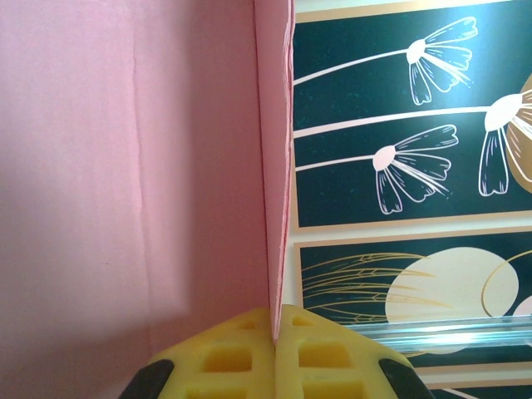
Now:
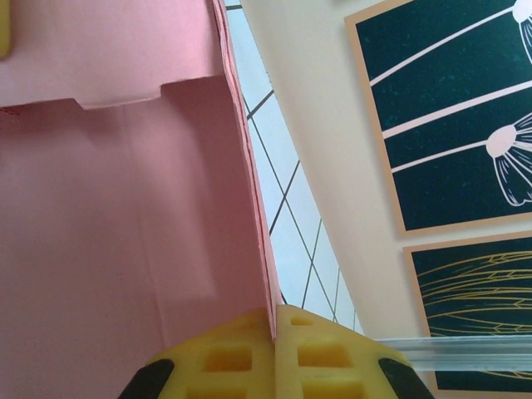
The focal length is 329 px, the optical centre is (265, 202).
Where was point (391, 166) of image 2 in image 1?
[296, 165]
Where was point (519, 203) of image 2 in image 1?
[388, 212]
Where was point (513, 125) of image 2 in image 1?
[394, 146]
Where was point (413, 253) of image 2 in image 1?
[301, 249]
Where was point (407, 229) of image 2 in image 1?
[300, 225]
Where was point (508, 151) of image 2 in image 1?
[387, 167]
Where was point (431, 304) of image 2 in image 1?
[309, 297]
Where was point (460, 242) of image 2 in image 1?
[341, 241]
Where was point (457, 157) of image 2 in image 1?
[350, 166]
